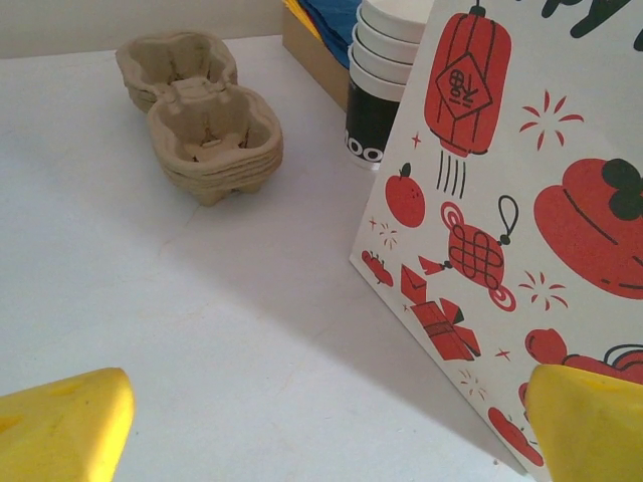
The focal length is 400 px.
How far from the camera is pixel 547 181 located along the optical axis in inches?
6.25

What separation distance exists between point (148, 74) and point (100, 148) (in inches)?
3.55

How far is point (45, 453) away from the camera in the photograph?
0.07 m

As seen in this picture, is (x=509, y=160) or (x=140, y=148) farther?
(x=140, y=148)

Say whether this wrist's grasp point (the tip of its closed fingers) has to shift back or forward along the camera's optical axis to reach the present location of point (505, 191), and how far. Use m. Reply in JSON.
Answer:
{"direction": "forward", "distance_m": 0.084}

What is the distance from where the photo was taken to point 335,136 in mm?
449

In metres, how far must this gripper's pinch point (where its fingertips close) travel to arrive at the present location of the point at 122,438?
0.05

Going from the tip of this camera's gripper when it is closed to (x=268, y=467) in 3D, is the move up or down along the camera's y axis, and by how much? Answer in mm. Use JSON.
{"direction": "down", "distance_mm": 109}

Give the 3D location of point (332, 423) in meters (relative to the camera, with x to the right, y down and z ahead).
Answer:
(0.007, 0.125, 0.268)

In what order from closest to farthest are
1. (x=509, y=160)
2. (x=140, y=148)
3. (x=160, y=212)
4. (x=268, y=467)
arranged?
(x=509, y=160) < (x=268, y=467) < (x=160, y=212) < (x=140, y=148)

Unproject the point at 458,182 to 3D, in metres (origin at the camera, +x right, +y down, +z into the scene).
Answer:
(0.069, -0.030, 0.200)

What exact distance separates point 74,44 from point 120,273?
38.0 centimetres

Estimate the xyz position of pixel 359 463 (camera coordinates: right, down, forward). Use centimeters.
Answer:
(2.4, 14.5, 25.5)

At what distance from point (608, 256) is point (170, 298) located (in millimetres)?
282

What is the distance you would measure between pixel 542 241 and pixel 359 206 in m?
0.23

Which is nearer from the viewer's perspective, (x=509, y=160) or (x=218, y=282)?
(x=509, y=160)

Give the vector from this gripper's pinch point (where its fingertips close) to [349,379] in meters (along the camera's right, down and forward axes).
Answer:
(0.018, 0.066, 0.194)

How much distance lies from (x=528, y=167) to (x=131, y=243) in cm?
30.5

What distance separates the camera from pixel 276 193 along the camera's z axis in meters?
0.39

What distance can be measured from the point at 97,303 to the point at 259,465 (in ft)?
0.56

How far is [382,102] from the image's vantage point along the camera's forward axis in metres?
0.35

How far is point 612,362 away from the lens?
170 millimetres

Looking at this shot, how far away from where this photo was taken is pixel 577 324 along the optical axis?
176 millimetres

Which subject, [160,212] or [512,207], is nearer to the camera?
[512,207]

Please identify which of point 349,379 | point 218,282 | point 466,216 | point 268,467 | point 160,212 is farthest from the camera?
point 160,212

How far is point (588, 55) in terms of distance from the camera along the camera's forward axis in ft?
0.43

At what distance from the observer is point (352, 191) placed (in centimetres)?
40.0
